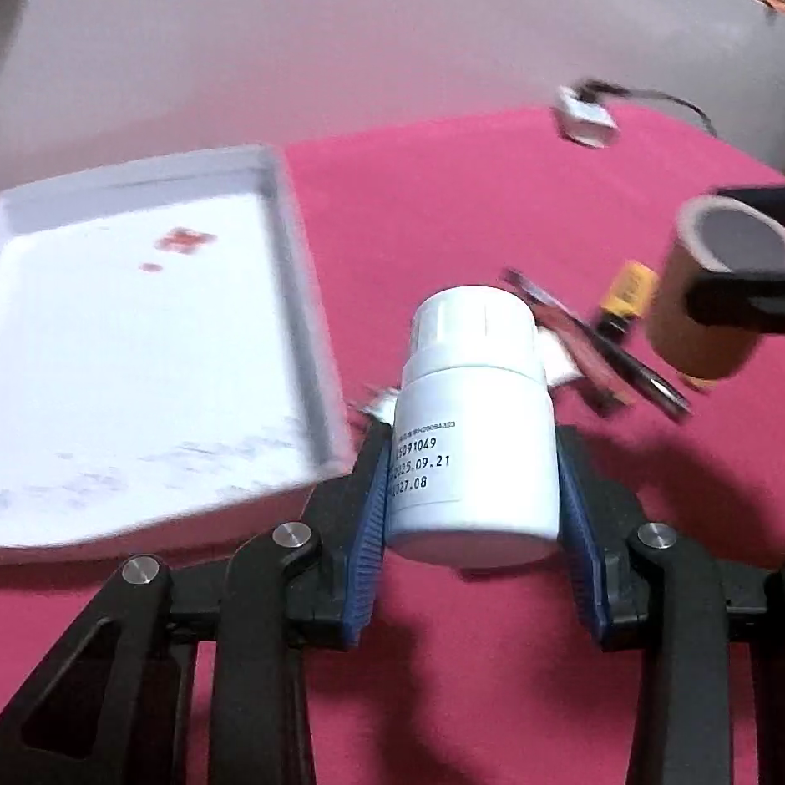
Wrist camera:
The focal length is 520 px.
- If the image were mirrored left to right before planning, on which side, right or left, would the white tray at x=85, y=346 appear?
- Right.
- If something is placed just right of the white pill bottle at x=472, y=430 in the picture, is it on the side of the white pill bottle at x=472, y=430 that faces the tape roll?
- Yes.
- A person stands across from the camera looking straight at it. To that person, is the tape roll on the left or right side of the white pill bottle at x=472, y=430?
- Left.
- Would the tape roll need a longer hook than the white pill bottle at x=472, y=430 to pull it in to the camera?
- Yes.
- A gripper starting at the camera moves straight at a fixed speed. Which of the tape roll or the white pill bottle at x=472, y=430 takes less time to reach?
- The white pill bottle.
